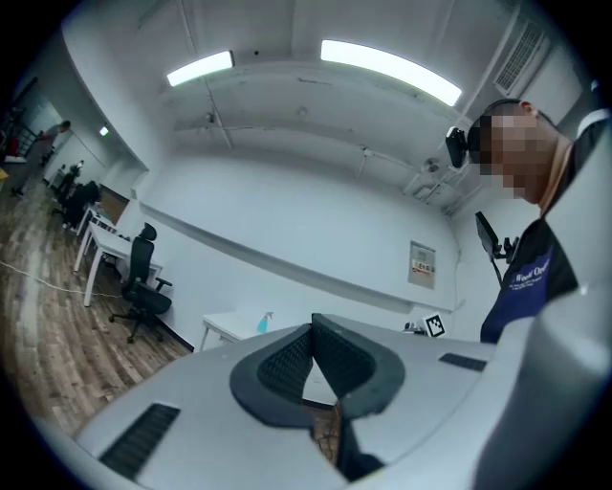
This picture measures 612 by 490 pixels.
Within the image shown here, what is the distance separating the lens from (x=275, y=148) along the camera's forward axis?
2064 millimetres

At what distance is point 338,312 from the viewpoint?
1.46 meters

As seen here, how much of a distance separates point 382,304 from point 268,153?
2740mm

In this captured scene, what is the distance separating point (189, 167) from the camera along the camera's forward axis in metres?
2.02

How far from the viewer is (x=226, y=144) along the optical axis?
214.6 cm

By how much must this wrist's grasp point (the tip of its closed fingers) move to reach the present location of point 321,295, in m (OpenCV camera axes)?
(0.138, 0.521, 1.420)

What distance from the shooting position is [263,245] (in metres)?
1.54

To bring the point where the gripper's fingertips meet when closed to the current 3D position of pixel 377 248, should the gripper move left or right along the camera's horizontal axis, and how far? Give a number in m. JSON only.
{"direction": "right", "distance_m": 0.787}

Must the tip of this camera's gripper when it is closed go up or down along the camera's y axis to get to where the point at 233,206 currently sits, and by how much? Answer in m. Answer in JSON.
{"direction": "up", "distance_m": 0.533}

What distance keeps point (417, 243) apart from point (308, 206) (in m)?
1.50

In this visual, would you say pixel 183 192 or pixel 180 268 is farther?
pixel 183 192

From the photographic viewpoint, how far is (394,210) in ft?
5.87

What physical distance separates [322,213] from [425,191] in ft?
5.25

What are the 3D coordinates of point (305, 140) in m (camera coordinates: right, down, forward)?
(-0.043, -1.467, 1.793)

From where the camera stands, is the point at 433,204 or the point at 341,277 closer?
the point at 341,277

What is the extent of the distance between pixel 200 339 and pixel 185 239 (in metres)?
1.50

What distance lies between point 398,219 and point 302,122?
192.4 centimetres

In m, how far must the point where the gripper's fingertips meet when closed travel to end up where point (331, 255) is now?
1.44

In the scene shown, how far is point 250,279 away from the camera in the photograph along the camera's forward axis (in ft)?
5.12

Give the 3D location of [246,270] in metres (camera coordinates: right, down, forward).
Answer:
(-0.732, 0.319, 1.600)

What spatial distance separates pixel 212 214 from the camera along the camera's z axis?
166.1 centimetres

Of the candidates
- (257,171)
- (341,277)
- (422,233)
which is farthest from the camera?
(257,171)

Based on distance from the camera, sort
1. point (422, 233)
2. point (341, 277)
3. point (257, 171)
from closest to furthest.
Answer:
1. point (341, 277)
2. point (422, 233)
3. point (257, 171)

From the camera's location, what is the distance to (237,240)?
1546mm

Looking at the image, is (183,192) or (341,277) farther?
(183,192)

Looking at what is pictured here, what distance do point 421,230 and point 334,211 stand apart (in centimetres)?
126.1

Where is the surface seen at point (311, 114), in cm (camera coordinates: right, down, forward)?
(3.7, -176.2, 157.9)
